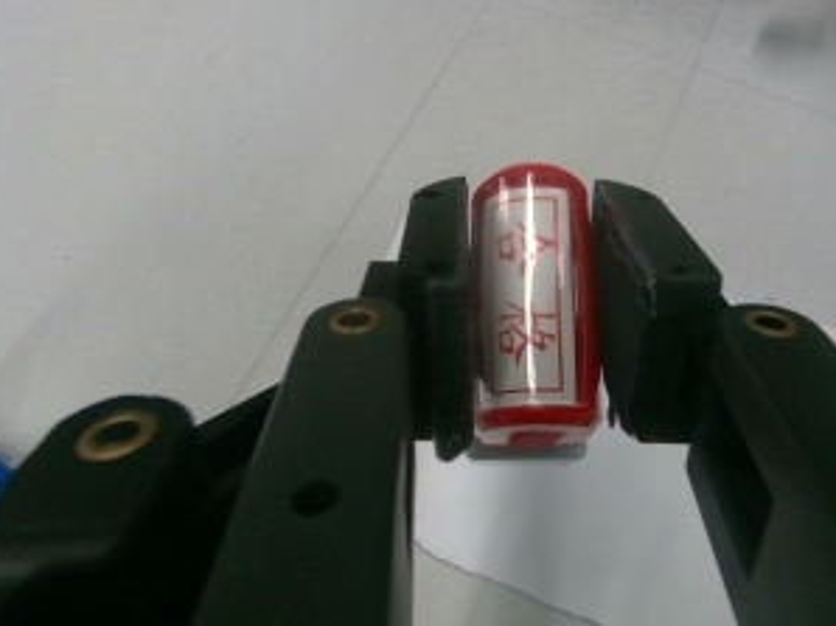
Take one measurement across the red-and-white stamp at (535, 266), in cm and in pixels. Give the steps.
Physical size ≈ 5.1 cm
Edges: (535, 164), (535, 453)
Size in the image = 453 - 164 = 289 px
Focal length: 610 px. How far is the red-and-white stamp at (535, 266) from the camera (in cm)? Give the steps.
Distance = focal length · physical size / size in the image = 610 · 5.1 / 289 = 10.8 cm
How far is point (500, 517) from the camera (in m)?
0.17
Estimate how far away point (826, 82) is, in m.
0.25
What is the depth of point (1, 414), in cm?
18.2
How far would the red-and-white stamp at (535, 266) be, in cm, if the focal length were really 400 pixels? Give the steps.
Distance = focal length · physical size / size in the image = 400 · 5.1 / 289 = 7.1 cm
